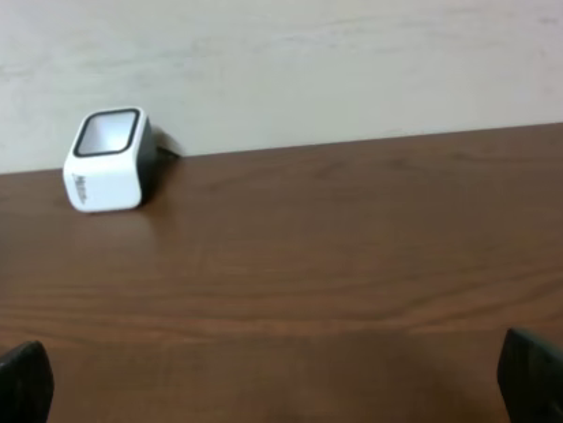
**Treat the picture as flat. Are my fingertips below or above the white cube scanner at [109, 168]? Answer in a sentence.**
The fingertips appear below the white cube scanner at [109, 168] in the picture.

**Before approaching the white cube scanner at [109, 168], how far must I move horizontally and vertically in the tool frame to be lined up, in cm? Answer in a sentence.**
The sideways and vertical offset from the gripper's axis to the white cube scanner at [109, 168] is 17.2 cm left and 8.1 cm down.

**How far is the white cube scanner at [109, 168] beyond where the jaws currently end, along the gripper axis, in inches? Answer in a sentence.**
To be level with the white cube scanner at [109, 168], the gripper must still advance 14.9 in.

